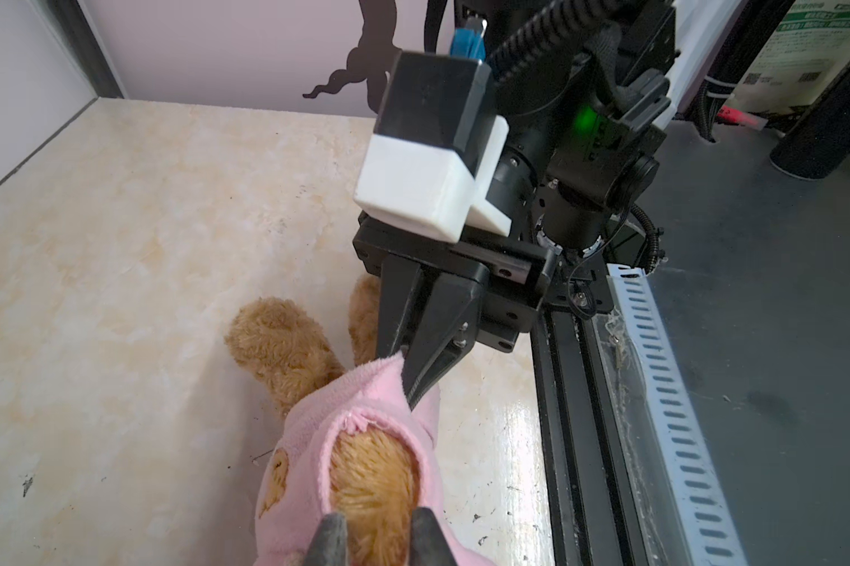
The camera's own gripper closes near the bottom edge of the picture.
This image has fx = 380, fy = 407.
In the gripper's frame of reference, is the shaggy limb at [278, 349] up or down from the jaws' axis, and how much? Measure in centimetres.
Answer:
4.2 down
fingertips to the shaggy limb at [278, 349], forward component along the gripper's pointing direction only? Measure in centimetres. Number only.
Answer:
15.7
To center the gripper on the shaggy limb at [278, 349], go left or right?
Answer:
left
